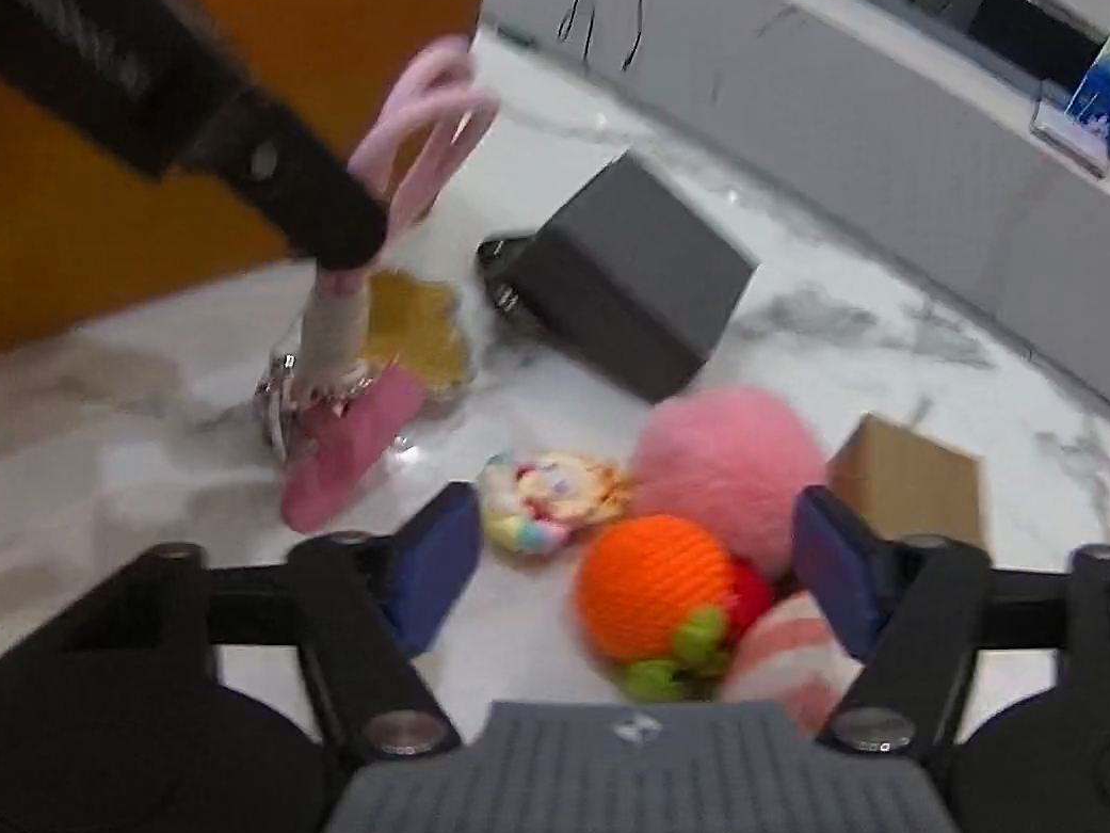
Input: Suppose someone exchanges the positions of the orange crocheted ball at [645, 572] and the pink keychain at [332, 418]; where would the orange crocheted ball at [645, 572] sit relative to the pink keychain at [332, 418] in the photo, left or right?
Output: Left.
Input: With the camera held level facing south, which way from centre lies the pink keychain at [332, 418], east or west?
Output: East.
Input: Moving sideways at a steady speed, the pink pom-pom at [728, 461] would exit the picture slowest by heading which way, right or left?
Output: Left.
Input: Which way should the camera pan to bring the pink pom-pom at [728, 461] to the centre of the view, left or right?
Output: Right.
